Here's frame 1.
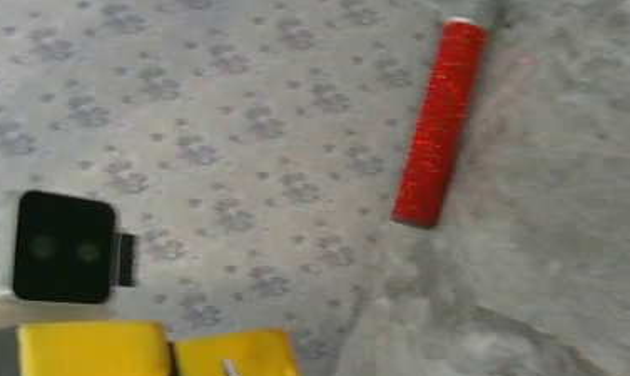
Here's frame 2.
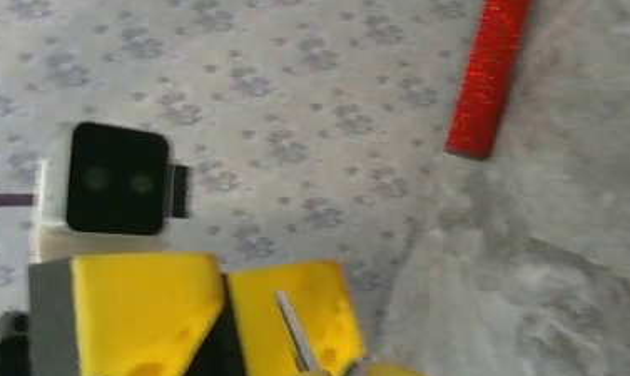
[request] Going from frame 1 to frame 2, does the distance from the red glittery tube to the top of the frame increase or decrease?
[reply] decrease
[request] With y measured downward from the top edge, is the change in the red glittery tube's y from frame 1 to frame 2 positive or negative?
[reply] negative
